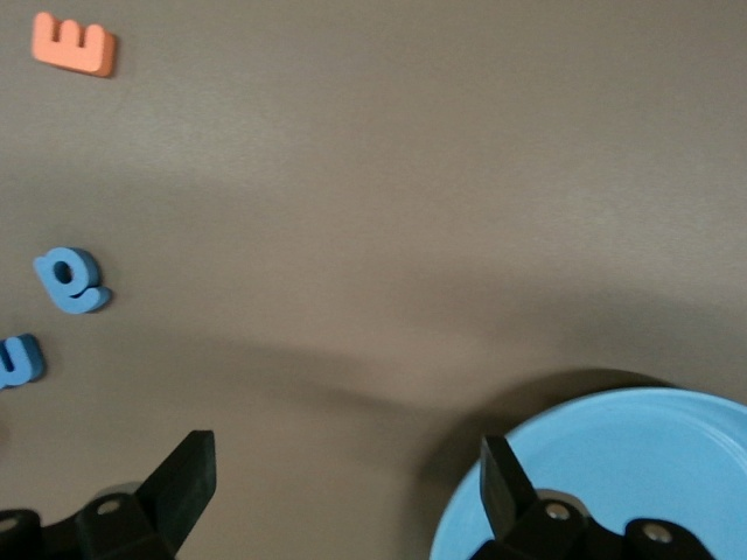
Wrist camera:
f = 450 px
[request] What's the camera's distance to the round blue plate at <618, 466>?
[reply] Approximately 22.7 centimetres.
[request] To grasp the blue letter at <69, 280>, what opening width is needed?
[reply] Approximately 2.6 centimetres.
